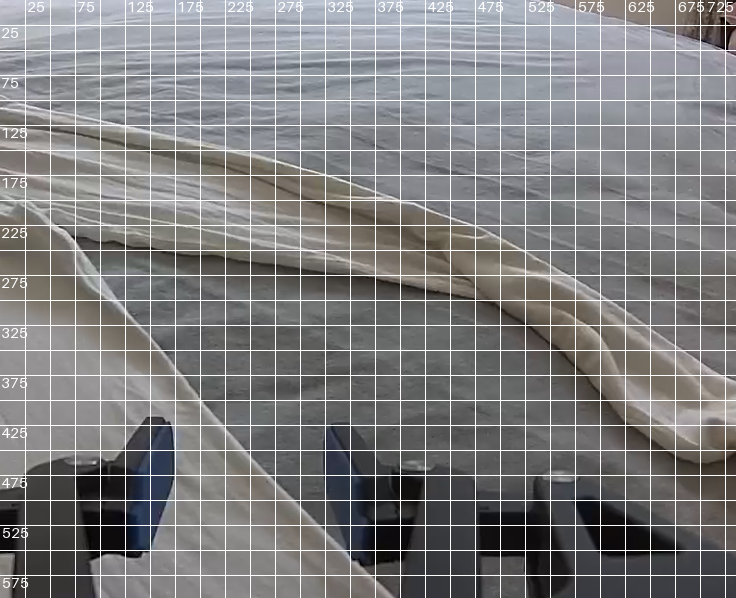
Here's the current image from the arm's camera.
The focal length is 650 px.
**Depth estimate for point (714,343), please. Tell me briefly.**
Point (714,343) sits about 33.7 centimetres away.

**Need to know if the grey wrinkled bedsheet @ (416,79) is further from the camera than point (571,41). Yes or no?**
no

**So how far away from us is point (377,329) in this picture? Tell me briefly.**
It's 30.5 centimetres away.

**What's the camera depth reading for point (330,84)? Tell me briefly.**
Around 62.0 centimetres.

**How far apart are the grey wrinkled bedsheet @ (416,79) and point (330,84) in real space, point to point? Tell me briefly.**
approx 10.1 centimetres

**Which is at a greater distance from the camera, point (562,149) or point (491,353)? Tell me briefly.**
Point (562,149) lies farther out.

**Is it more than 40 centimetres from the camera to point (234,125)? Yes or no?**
yes

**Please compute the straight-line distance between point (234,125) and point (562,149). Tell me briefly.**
About 28.1 centimetres, straight-line.

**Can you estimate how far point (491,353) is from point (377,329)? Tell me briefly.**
They're about 5.5 centimetres apart.

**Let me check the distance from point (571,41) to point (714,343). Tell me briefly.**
My estimate is 80.1 centimetres.

